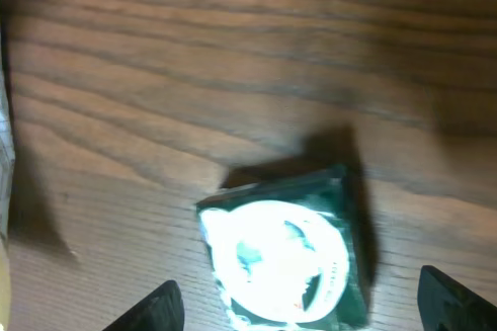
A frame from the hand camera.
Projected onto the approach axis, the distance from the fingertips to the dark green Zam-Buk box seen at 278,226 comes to 3.6 centimetres.
